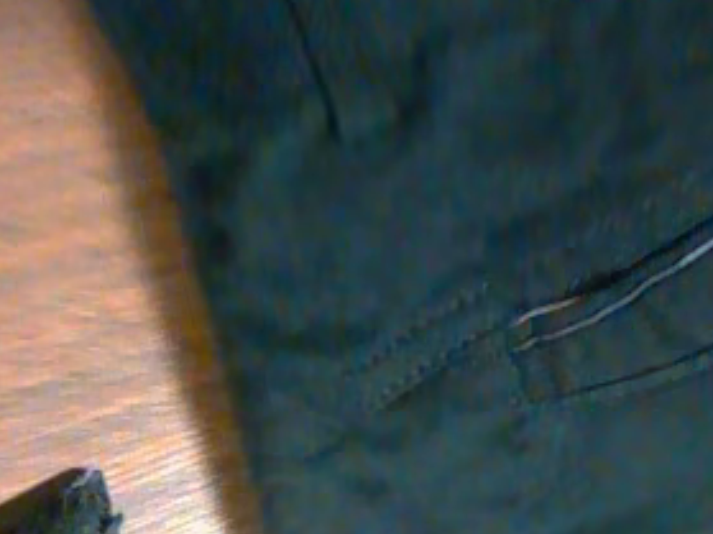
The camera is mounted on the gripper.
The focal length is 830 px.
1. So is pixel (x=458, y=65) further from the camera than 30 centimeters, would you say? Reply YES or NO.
NO
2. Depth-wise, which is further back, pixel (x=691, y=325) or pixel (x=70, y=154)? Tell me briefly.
Pixel (x=691, y=325), I'd say.
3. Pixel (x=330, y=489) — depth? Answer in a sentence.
The camera is 18.3 centimeters from pixel (x=330, y=489).
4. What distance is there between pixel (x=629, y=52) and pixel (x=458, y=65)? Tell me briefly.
About 4.5 centimeters, straight-line.
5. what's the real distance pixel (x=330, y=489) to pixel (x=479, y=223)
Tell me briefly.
Roughly 6.7 centimeters in a straight line.
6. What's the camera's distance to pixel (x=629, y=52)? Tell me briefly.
Somewhere near 19.3 centimeters.
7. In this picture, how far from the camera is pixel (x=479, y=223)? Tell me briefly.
19.1 centimeters from the camera.
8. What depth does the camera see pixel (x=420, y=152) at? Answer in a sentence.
The depth is 18.6 centimeters.
